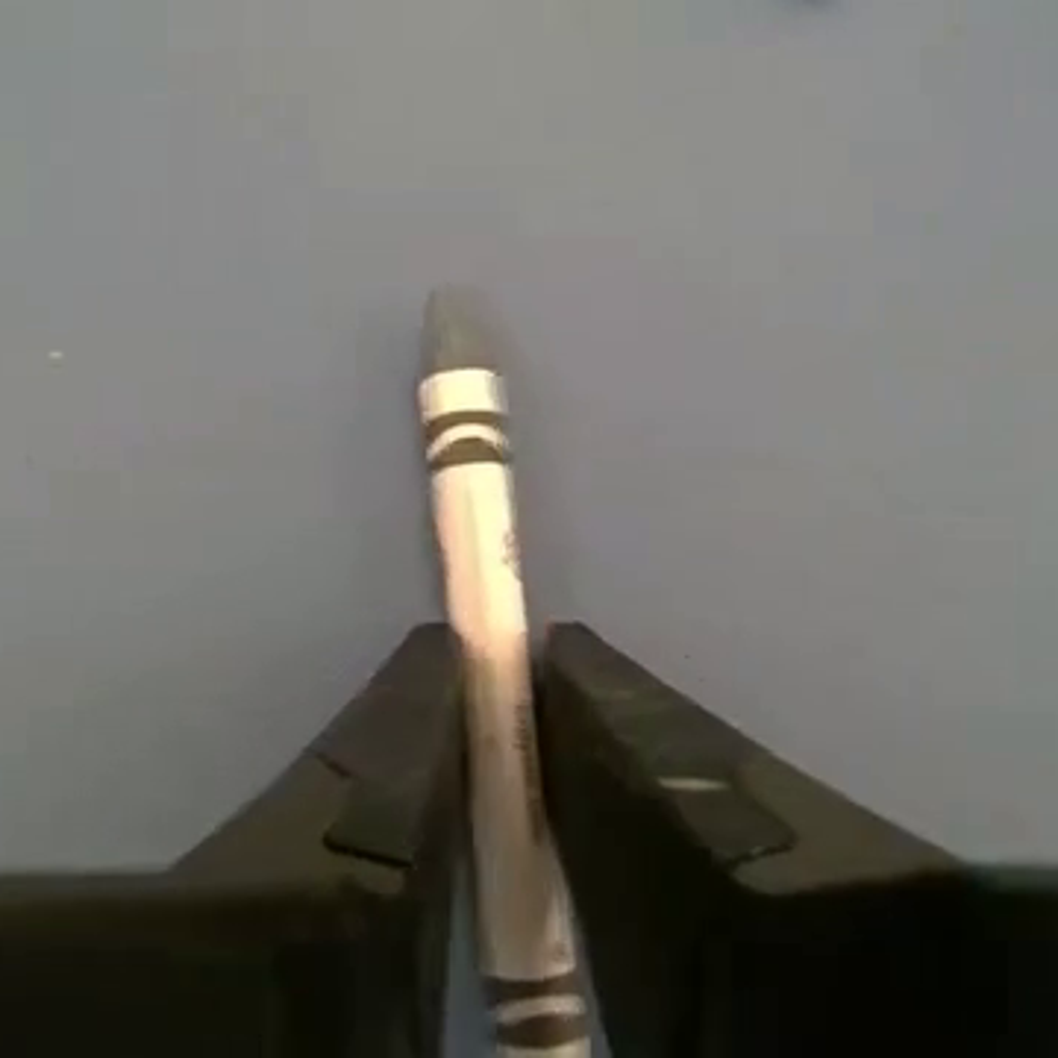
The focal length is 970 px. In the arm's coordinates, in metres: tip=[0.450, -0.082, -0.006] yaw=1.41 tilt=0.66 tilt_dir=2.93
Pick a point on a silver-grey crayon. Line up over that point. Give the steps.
Silver-grey crayon: at (468, 501)
Where the gripper would land: (494, 686)
Offset right in the image ≈ -0.004 m
Offset up in the image ≈ 0.018 m
Image right, in the arm's axes = (cos(yaw), sin(yaw)) = (cos(1.41), sin(1.41)) = (0.160, 0.987)
Image up, in the arm's axes = (-sin(yaw), cos(yaw)) = (-0.987, 0.160)
Move = offset right * image right + offset up * image up = -0.004 * (0.160, 0.987) + 0.018 * (-0.987, 0.160) = (-0.018, -0.001) m
New position = tip + move = (0.450, -0.082) + (-0.018, -0.001) = (0.432, -0.083) m
Distance to move = sqrt((-0.018)^2 + (-0.001)^2) = 0.018 m
Lined up to begin with (within 0.02 m)? 0.018 < 0.02, so yes
